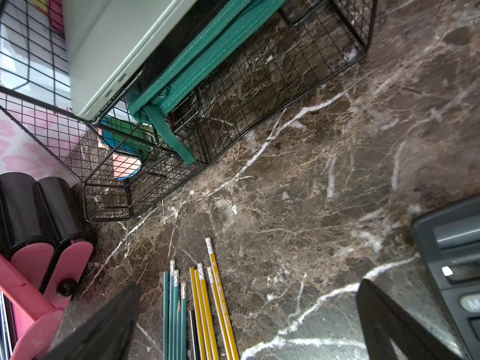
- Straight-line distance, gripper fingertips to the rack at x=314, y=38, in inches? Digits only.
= 10.3
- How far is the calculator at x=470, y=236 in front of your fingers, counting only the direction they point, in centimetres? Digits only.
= 4.1
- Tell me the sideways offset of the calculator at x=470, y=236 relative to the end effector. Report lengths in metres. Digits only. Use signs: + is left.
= -0.147
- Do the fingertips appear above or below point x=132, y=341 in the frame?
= above
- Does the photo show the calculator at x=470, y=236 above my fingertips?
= yes
